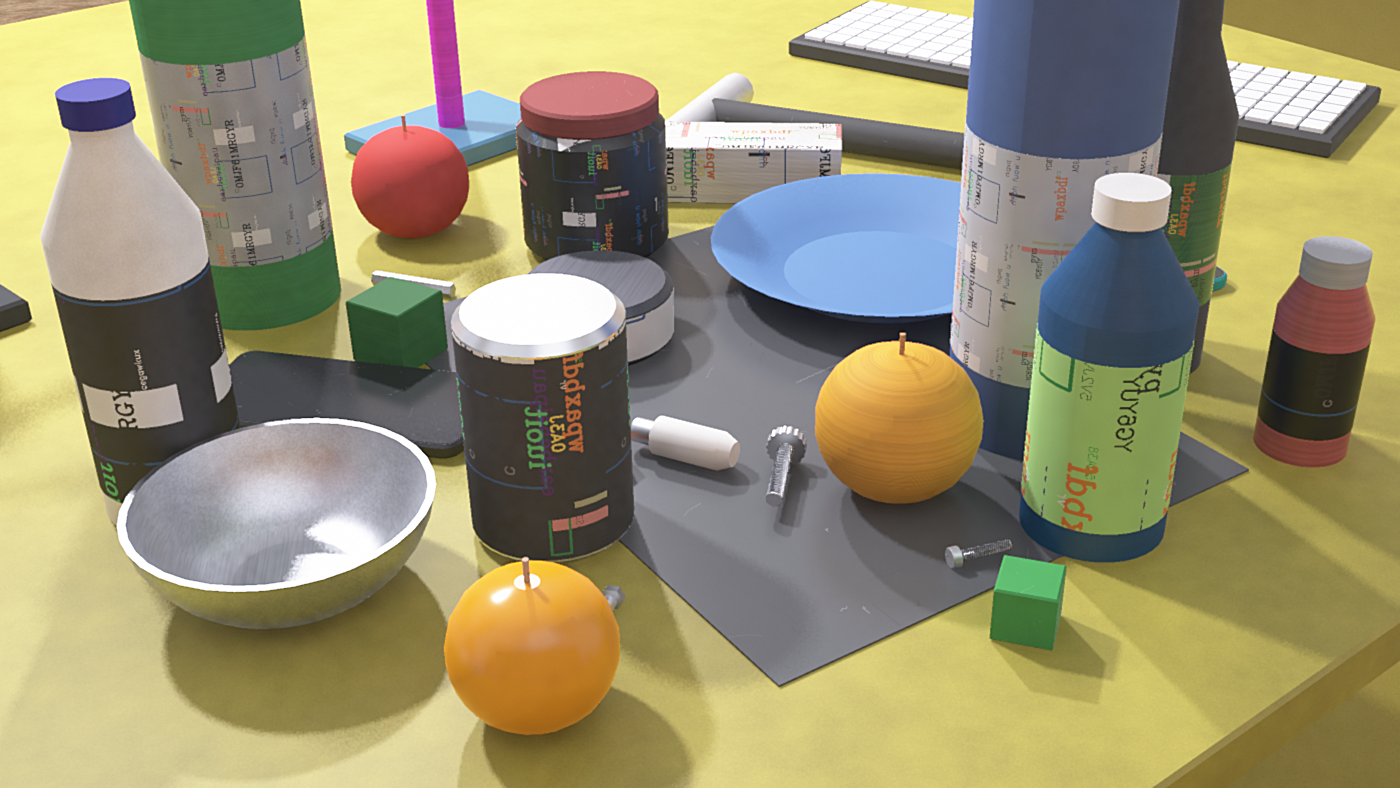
The camera sees the bottle at (x=1109, y=381) at a depth of 66.1 cm.
A straight line from the cube at (x=397, y=323) to the bottle at (x=1109, y=381) would be 37.6 cm long.
Between the plug at (x=687, y=442) and the point at (x=413, y=263), the distance is 29.4 cm.
The estimated depth of the bolt at (x=783, y=456) from the camera is 76.0 cm.
The camera sees the point at (x=1054, y=304) at a depth of 66.7 cm.
